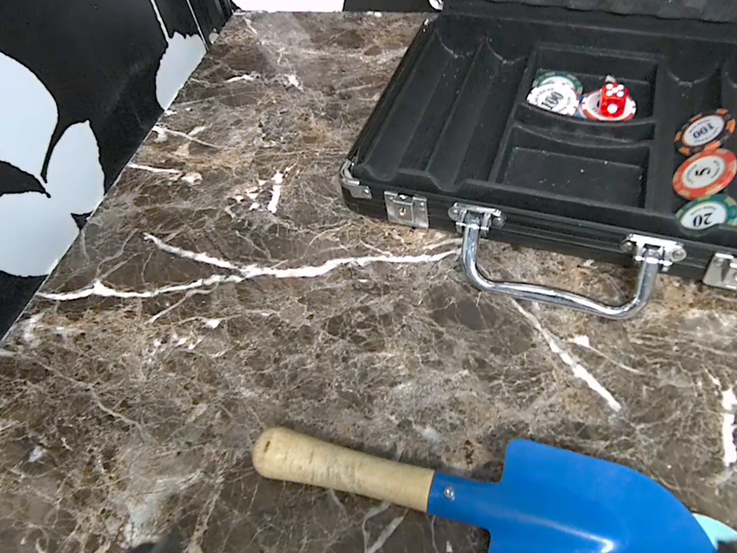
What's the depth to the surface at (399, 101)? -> Approximately 16.3 inches
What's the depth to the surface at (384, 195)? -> Approximately 13.7 inches
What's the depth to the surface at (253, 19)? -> Approximately 22.6 inches
